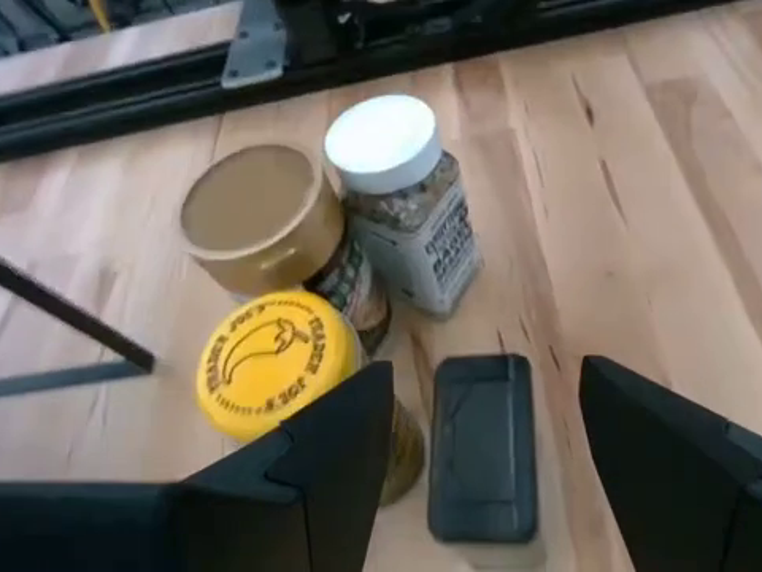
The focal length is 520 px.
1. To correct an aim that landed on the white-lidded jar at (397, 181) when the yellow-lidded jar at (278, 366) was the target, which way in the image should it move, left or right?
left
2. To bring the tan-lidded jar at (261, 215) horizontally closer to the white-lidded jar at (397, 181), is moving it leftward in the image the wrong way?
yes
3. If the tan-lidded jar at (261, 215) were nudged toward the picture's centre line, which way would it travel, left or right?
right
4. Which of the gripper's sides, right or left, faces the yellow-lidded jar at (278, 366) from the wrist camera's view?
left
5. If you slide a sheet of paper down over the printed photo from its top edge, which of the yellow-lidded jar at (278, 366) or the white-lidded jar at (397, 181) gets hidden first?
the white-lidded jar
